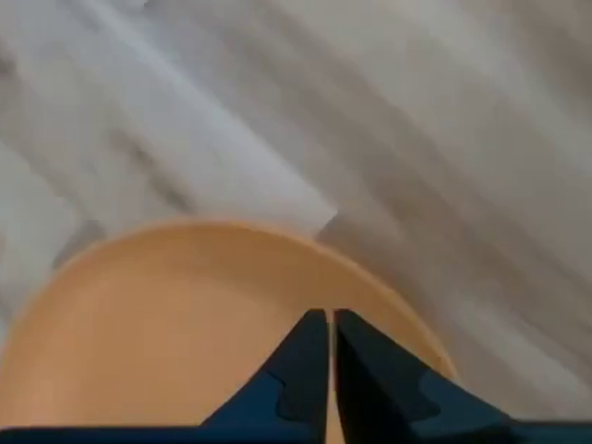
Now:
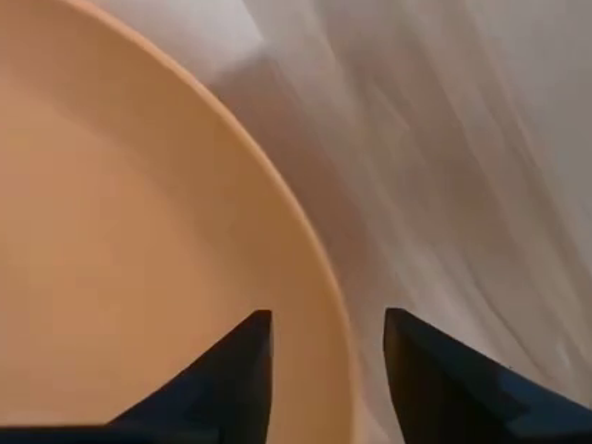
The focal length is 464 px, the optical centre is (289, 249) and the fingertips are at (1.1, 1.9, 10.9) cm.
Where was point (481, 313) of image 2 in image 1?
[536, 339]
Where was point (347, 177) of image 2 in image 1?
[412, 273]
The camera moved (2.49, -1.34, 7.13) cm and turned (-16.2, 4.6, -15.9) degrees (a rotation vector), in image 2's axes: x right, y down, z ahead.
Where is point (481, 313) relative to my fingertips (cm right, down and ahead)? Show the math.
Same point in image 1: (536, 339)
Lens distortion: small
Without the rotation = (536, 339) rotated by (16.2, -4.6, 15.9) degrees = (469, 262)
Parallax in y = 262 − 313 = -51 px
Pixels from centre = 262 − 249 = 13 px
Depth = (focal length × move down − pixels from centre × move ahead) ÷ parallax = (464 × (-1.34) − 13 × 7.13) ÷ (-51) = (-621.76 − 92.69) ÷ (-51) = -714.45 ÷ (-51) = 14.0 cm
Right of the camera = (x − centre x) × depth ÷ focal length = (481 − 289) × 14.0 ÷ 464 = 5.8 cm
Down from the camera = (y − centre y) × depth ÷ focal length = (313 − 249) × 14.0 ÷ 464 = 1.9 cm
Offset = (right, down, depth) − fingertips = (5.8, 1.9, 14.0) − (1.1, 1.9, 10.9) = (4.7, 0.0, 3.1) cm
Would the fingertips close on that exact spot? no
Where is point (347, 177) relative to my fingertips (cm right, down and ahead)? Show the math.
Same point in image 1: (412, 273)
Lens distortion: small
Without the rotation = (412, 273) rotated by (16.2, -4.6, 15.9) degrees = (382, 170)
Parallax in x = 382 − 347 = 35 px
Pixels from centre = 382 − 289 = 93 px
Depth = (focal length × move right − pixels from centre × move ahead) ÷ parallax = (464 × 2.49 − 93 × 7.13) ÷ 35 = (1155.36 − 663.09) ÷ 35 = 492.27 ÷ 35 = 14.1 cm
Right of the camera = (x − centre x) × depth ÷ focal length = (347 − 289) × 14.1 ÷ 464 = 1.8 cm
Down from the camera = (y − centre y) × depth ÷ focal length = (177 − 249) × 14.1 ÷ 464 = -2.2 cm
Offset = (right, down, depth) − fingertips = (1.8, -2.2, 14.1) − (1.1, 1.9, 10.9) = (0.7, -4.1, 3.2) cm
Would the fingertips close on that exact spot? no
